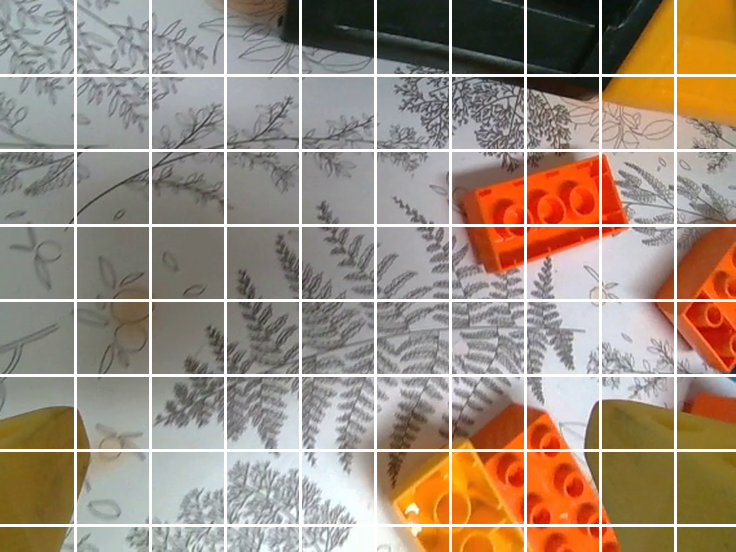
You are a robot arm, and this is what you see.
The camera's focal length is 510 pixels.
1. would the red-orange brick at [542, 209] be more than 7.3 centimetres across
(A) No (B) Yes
A
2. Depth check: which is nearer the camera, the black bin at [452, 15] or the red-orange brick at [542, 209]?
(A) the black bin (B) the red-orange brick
A
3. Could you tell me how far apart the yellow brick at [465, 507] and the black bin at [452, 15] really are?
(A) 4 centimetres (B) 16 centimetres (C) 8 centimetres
B
